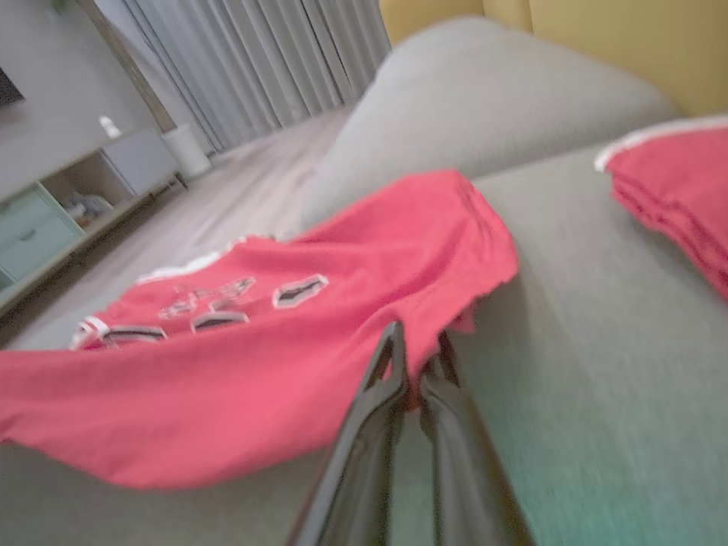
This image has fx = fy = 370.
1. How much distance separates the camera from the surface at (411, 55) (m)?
1.43 meters.
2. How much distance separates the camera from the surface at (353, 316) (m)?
0.19 meters.
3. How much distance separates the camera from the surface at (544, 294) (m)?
0.18 meters.
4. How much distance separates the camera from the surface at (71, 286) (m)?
2.07 meters.
